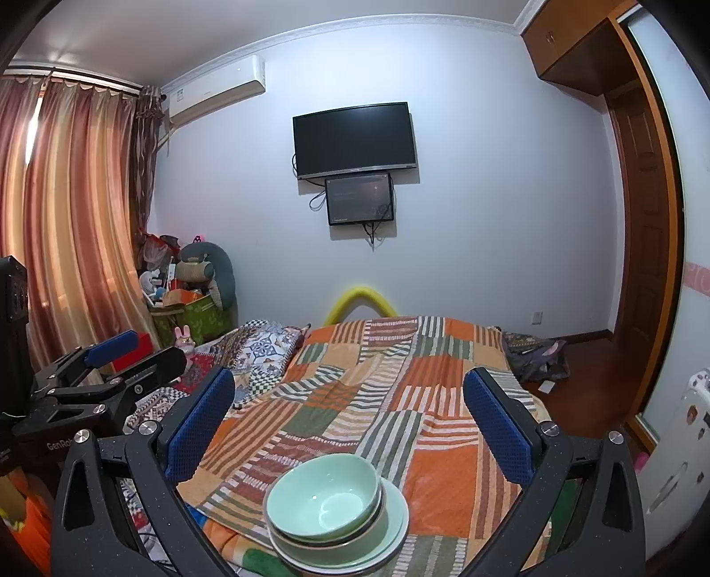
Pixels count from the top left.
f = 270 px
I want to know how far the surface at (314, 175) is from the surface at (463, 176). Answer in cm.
Somewhere around 91.2cm.
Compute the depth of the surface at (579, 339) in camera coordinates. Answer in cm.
Depth: 159.6cm.
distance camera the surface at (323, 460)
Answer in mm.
328mm, roughly.
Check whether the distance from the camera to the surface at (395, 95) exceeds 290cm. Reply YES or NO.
NO.
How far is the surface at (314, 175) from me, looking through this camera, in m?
It's about 1.542m away.
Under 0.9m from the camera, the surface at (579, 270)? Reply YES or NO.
NO.
